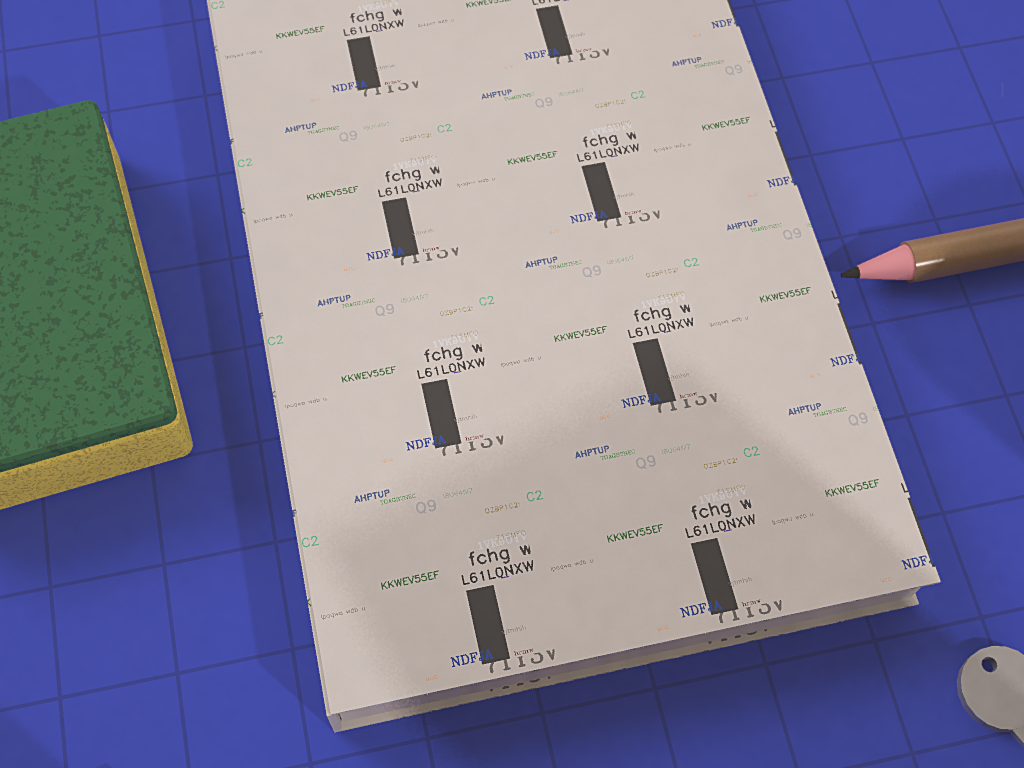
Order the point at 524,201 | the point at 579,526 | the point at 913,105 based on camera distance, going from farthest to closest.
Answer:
the point at 913,105
the point at 524,201
the point at 579,526

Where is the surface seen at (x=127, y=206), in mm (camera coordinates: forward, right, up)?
(395, -107, 50)

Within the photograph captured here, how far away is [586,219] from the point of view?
39.2 centimetres

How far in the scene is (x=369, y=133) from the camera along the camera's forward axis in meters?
0.403

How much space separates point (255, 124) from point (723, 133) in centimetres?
13.4

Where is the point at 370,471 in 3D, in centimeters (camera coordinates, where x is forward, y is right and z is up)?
(35.9, -3.6, -2.2)

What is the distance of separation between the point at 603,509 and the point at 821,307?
0.276ft

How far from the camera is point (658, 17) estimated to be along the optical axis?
42.2cm

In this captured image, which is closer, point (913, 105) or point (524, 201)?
point (524, 201)

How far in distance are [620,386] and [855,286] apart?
85 millimetres

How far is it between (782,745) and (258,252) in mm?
189

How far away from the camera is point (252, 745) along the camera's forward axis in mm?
349

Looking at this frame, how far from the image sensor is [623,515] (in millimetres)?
355

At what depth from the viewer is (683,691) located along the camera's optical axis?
357 mm

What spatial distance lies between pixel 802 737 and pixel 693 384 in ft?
0.306

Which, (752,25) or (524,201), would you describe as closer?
(524,201)

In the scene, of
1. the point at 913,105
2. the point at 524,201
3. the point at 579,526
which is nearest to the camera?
the point at 579,526

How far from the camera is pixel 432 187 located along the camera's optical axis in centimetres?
39.5

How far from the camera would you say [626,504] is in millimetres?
357

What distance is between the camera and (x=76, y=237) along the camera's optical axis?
14.84 inches

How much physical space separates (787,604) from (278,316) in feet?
0.498

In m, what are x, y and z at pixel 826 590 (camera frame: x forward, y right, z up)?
(0.348, 0.077, -0.051)
